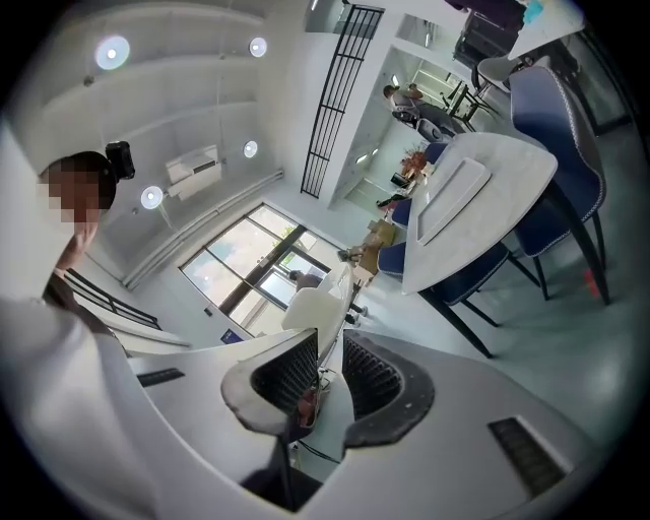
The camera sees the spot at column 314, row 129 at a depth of three hundred seventy-nine centimetres.
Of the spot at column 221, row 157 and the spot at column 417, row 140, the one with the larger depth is the spot at column 417, row 140.
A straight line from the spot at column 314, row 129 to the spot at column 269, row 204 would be two hundred eighty-five centimetres long.
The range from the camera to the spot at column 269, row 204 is five hundred seven centimetres.
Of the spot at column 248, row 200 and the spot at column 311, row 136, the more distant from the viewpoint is the spot at column 248, row 200.
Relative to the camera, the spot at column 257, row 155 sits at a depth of four hundred sixty-three centimetres.
